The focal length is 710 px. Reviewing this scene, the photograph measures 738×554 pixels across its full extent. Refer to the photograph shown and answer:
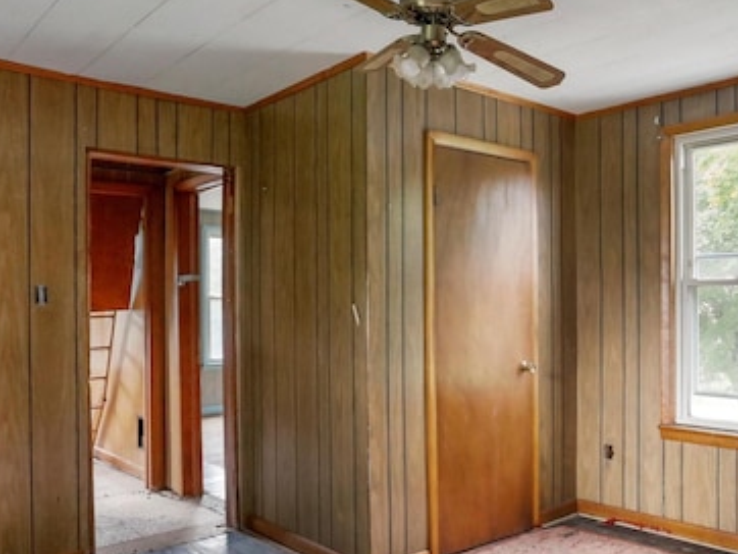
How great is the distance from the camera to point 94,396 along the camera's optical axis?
6.11 metres

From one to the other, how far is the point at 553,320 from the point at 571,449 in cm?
84

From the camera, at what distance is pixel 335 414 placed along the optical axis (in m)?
3.53

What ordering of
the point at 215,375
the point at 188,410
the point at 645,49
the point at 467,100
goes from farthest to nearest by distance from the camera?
the point at 215,375 > the point at 188,410 > the point at 467,100 > the point at 645,49

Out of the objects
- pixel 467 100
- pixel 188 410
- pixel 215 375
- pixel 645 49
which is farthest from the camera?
pixel 215 375

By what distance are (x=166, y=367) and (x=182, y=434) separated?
1.65 ft

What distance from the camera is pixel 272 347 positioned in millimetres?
4089

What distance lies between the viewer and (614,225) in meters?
4.16

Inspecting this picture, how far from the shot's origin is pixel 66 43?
10.8 ft

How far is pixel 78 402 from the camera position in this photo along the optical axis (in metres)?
3.75

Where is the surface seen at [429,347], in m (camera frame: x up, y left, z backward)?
(-0.36, -0.31, -3.55)

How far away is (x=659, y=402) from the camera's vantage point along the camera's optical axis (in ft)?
12.8

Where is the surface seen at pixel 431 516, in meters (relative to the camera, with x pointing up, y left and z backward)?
(-1.22, -0.32, -3.52)

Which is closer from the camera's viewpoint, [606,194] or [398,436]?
[398,436]

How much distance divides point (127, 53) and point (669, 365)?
322 cm

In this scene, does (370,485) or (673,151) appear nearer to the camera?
(370,485)

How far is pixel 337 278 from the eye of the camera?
3539 mm

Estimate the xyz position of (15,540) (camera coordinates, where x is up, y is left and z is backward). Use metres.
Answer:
(-1.28, 1.69, -3.51)

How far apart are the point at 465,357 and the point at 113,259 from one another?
3.06 meters

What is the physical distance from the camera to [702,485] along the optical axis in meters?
3.70

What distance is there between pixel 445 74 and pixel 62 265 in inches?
91.5

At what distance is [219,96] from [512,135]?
65.1 inches

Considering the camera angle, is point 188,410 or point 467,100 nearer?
point 467,100
